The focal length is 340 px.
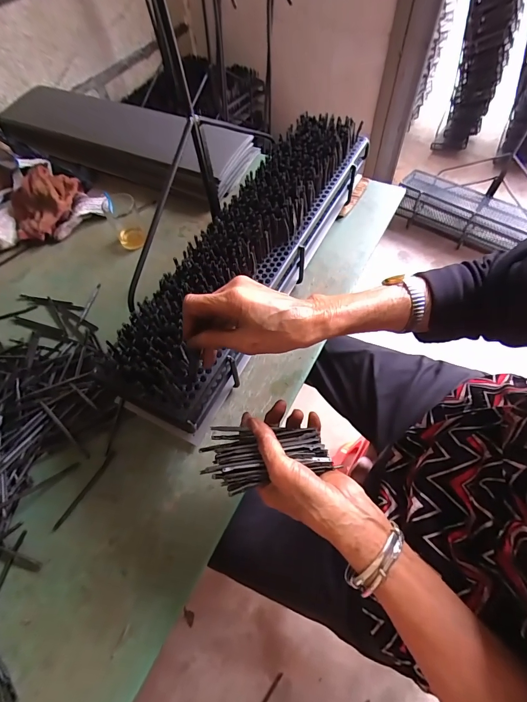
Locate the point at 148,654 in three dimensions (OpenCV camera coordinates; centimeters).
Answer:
(-11.5, 30.4, 34.1)

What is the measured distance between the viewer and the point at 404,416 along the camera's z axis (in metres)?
0.515

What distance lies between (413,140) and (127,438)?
2.518 metres

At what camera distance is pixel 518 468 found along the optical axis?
0.246 metres

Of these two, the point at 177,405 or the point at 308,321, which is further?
the point at 177,405

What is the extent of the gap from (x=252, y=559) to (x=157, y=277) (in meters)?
0.470

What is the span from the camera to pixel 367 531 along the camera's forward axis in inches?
10.80

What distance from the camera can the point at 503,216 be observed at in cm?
131.6

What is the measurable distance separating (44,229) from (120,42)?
37.61 inches

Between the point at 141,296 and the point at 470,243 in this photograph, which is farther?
the point at 470,243

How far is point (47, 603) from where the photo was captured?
37.3 cm

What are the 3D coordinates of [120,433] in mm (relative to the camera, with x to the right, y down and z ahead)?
(-193, 111, 460)

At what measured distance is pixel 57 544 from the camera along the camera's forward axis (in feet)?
1.308

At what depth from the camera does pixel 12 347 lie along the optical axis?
0.537 metres

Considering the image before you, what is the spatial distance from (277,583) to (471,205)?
155.8cm

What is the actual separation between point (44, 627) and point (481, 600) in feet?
1.411

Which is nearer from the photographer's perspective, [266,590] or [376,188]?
[266,590]

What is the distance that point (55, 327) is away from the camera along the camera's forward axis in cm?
56.6

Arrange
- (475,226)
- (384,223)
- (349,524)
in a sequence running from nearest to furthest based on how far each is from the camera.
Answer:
(349,524), (384,223), (475,226)

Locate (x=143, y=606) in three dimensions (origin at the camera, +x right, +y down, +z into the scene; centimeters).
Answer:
(-12.8, 27.3, 36.4)

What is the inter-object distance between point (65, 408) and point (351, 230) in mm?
564

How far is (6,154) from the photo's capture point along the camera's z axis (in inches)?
25.93

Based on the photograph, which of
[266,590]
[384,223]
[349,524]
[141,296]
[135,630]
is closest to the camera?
[349,524]
